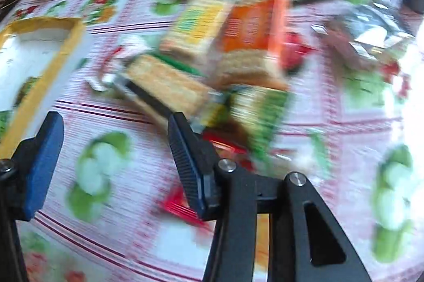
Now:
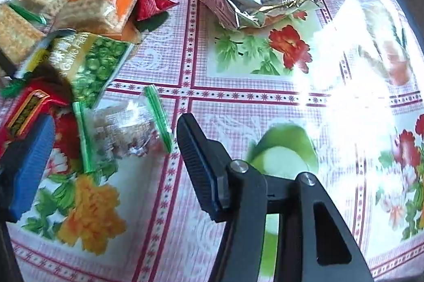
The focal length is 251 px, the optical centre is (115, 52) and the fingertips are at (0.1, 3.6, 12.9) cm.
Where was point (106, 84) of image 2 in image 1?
[272, 129]
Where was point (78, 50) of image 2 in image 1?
[258, 104]
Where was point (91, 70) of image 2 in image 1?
[266, 120]
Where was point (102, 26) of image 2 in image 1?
[266, 79]
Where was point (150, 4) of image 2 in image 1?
[294, 52]
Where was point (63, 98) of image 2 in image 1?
[241, 147]
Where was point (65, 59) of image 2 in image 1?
[251, 114]
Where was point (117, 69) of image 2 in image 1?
[279, 115]
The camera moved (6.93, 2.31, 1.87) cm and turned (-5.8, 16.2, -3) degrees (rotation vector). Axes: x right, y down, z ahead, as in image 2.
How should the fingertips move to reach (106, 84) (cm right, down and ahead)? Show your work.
Same point in image 1: (272, 129)
Lens distortion: too large to triangulate
Depth ≈ 14.7 cm
Right of the camera = (x - centre x) * depth / focal length = (106 - 115) * 14.7 / 251 = -0.5 cm
Down from the camera = (y - centre y) * depth / focal length = (84 - 52) * 14.7 / 251 = 1.9 cm
From the fingertips = (right, down, depth) - fingertips = (-0.5, 1.9, 14.7) - (0.1, 3.6, 12.9) = (-0.6, -1.7, 1.8) cm
Is that point where the fingertips would close? no
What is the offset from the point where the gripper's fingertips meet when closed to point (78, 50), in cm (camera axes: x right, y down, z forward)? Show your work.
Same point in image 1: (258, 104)
Lens distortion: too large to triangulate
Depth ≈ 14.9 cm
Right of the camera = (x - centre x) * depth / focal length = (78 - 115) * 14.9 / 251 = -2.2 cm
Down from the camera = (y - centre y) * depth / focal length = (50 - 52) * 14.9 / 251 = -0.1 cm
From the fingertips = (right, down, depth) - fingertips = (-2.2, -0.1, 14.9) - (0.1, 3.6, 12.9) = (-2.3, -3.7, 2.0) cm
Is that point where the fingertips would close? no
